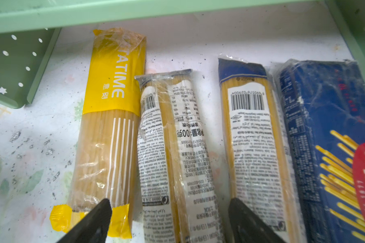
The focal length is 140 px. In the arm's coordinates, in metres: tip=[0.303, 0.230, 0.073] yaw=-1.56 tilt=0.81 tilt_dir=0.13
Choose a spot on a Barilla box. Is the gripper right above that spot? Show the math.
Barilla box: pixel (320, 125)
Spot straight below the gripper: (173, 199)
Offset right in the picture ≈ 0.142 m
Offset up in the picture ≈ 0.059 m
Picture right, in the arm's axes = (cos(yaw), sin(yaw)) = (cos(-1.56), sin(-1.56)) = (0.011, -1.000)
Picture up, in the arm's axes = (-sin(yaw), cos(yaw)) = (1.000, 0.011)
Move = offset right × picture right + offset up × picture up = 0.142 × (0.011, -1.000) + 0.059 × (1.000, 0.011) = (0.061, -0.141) m
New position = tip + move = (0.303, 0.230) + (0.061, -0.141) = (0.364, 0.089) m
Length of the move = √(0.061² + (-0.141)²) = 0.154 m
Lined up (within 0.02 m)? 0.154 ≥ 0.02, so no
